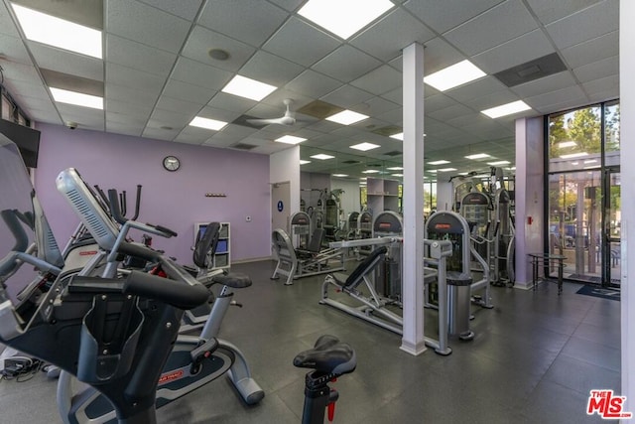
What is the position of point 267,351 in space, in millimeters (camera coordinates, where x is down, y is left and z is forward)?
(1412, 509, 2816)

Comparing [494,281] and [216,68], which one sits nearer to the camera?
[216,68]

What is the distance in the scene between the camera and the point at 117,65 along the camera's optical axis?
10.5 ft

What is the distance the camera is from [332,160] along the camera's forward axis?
28.0ft

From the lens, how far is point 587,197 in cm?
513

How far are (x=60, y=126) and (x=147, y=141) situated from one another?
1465 mm

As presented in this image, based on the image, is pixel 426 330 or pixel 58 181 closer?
pixel 58 181

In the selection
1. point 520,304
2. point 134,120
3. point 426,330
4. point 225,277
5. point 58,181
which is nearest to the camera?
point 58,181

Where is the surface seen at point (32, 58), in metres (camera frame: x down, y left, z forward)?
(-1.69, 3.14, 3.05)

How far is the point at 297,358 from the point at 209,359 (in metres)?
1.41

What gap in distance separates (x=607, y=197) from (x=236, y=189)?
775cm

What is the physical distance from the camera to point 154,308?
894mm

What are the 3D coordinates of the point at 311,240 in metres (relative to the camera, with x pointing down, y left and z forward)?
(0.66, 0.15, 6.32)

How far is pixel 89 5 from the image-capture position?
7.62ft

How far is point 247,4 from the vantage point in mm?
2330

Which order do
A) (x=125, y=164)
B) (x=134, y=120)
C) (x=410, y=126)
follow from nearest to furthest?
(x=410, y=126) < (x=134, y=120) < (x=125, y=164)

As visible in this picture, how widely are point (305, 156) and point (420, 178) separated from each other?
542 centimetres

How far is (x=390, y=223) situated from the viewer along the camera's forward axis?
14.9 ft

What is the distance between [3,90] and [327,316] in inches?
208

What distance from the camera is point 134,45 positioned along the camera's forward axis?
2.85 metres

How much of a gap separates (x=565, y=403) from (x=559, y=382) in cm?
29

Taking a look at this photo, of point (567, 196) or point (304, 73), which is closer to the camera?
point (304, 73)

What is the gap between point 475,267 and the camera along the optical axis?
6.17 metres
